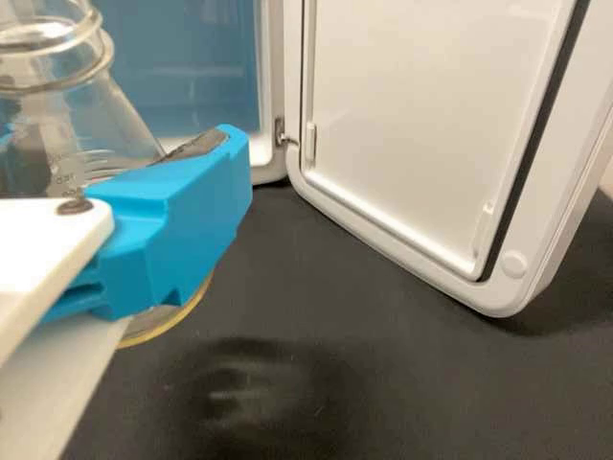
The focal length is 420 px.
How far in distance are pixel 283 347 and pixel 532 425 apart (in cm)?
15.6

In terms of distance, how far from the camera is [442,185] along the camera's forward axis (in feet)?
0.967

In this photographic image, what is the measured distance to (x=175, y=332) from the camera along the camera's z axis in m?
0.300

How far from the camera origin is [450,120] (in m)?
0.272

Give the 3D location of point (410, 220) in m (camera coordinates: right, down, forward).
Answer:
(0.085, -0.008, 0.330)

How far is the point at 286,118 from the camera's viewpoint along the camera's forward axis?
415 millimetres

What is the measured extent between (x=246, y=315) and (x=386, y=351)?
0.104 meters

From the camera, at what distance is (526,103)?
9.09 inches

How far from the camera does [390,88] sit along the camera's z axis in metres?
0.304

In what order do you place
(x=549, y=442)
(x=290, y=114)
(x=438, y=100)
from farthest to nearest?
1. (x=290, y=114)
2. (x=438, y=100)
3. (x=549, y=442)

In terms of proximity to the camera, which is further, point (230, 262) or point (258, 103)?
point (258, 103)

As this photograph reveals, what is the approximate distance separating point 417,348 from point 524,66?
0.607ft

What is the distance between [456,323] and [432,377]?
0.053 meters

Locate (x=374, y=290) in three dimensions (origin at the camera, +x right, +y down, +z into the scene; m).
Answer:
(0.057, 0.048, 0.334)

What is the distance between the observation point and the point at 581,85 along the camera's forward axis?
0.207 m

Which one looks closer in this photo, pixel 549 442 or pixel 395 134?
pixel 549 442

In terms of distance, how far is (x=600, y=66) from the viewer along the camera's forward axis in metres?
0.198

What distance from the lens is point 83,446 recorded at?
0.773 feet

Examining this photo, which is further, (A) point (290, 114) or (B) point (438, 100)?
(A) point (290, 114)

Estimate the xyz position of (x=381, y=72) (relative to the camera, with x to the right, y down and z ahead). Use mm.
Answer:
(58, -116, 306)

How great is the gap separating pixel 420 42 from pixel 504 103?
7.0 cm

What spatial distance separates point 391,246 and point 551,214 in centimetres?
13.2

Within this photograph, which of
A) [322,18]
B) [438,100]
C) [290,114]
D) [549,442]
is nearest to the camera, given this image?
[549,442]
